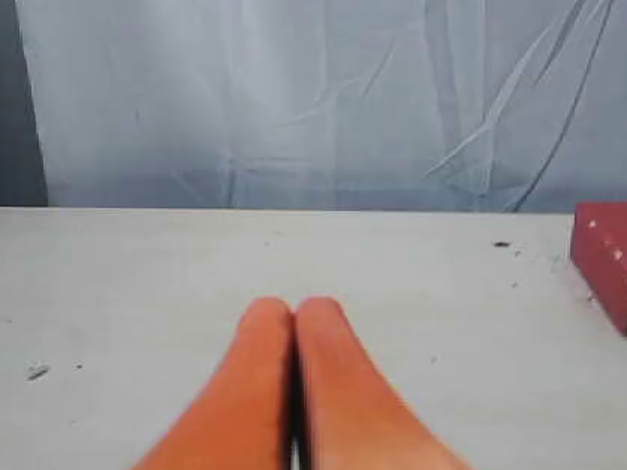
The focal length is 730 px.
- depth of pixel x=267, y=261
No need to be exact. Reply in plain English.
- It's 64 cm away.
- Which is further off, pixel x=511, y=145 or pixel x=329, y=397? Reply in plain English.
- I think pixel x=511, y=145.
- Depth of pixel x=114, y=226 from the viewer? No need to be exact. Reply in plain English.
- The depth is 70 cm.
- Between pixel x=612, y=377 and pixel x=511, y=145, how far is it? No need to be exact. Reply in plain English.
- approx 30 cm
